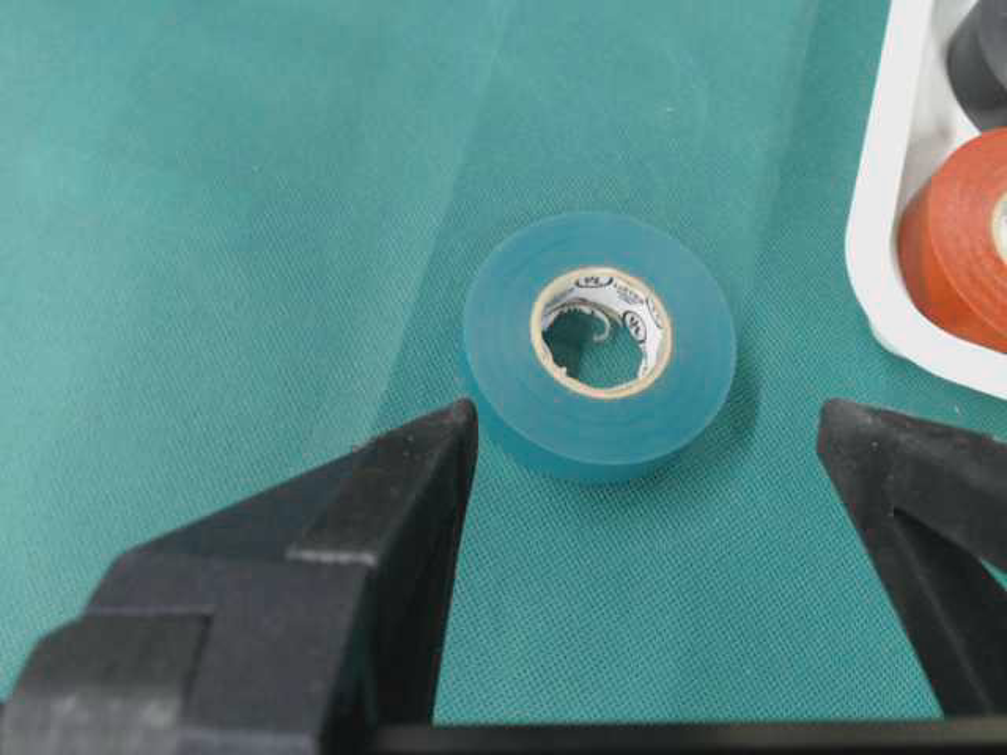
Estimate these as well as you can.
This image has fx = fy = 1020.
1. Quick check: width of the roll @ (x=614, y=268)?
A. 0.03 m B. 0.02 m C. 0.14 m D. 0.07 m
D
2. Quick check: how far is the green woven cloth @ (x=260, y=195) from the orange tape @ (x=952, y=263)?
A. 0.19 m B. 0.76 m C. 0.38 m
A
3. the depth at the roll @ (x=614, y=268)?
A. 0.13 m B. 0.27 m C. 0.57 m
B
